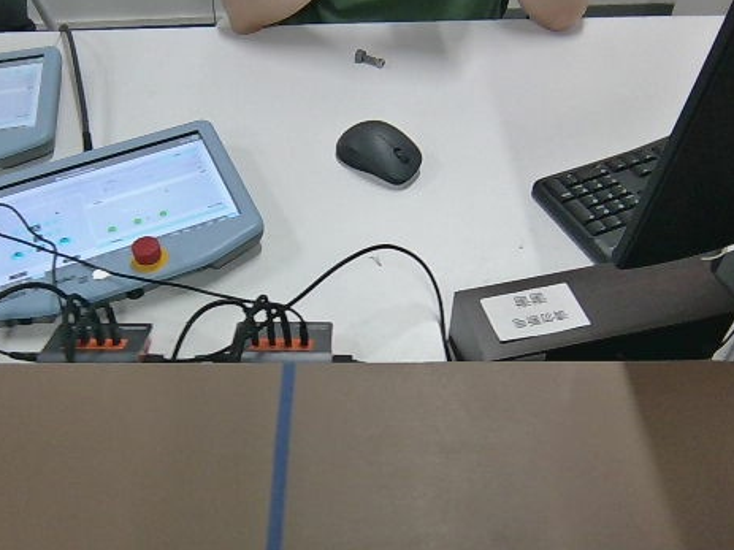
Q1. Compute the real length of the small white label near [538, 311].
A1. Approximately 79mm

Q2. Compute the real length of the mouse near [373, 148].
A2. Approximately 99mm

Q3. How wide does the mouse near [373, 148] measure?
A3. Approximately 64mm

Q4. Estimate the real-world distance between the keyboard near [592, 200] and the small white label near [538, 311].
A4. Approximately 224mm

